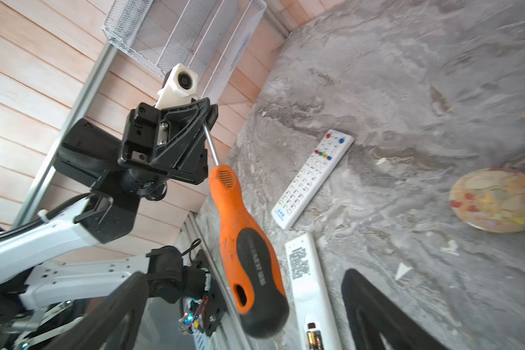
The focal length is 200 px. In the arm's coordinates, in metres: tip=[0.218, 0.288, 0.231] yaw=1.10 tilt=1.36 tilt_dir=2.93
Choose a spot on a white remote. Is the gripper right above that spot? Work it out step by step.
White remote: at (336, 142)
Where the gripper would land: (250, 284)
Offset right in the image ≈ 0.019 m
Offset up in the image ≈ 0.230 m
Image right, in the arm's axes = (cos(yaw), sin(yaw)) = (cos(1.10), sin(1.10)) = (0.454, 0.891)
Image up, in the arm's axes = (-sin(yaw), cos(yaw)) = (-0.891, 0.454)
Move = offset right × image right + offset up × image up = 0.019 × (0.454, 0.891) + 0.230 × (-0.891, 0.454) = (-0.196, 0.121) m
Goal = tip + move = (0.218, 0.288) + (-0.196, 0.121) = (0.022, 0.409) m
Length of the move = √((-0.196)² + 0.121²) = 0.230 m
Lined up (within 0.02 m)? 0.230 ≥ 0.02, so no
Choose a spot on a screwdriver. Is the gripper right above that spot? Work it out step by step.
Screwdriver: at (250, 262)
Where the gripper would land: (250, 284)
Offset right in the image ≈ 0.003 m
Offset up in the image ≈ 0.008 m
Image right, in the arm's axes = (cos(yaw), sin(yaw)) = (cos(1.10), sin(1.10)) = (0.454, 0.891)
Image up, in the arm's axes = (-sin(yaw), cos(yaw)) = (-0.891, 0.454)
Move = offset right × image right + offset up × image up = 0.003 × (0.454, 0.891) + 0.008 × (-0.891, 0.454) = (-0.006, 0.006) m
Goal = tip + move = (0.218, 0.288) + (-0.006, 0.006) = (0.212, 0.294) m
Length of the move = √((-0.006)² + 0.006²) = 0.008 m
Lined up (within 0.02 m)? 0.008 < 0.02, so yes
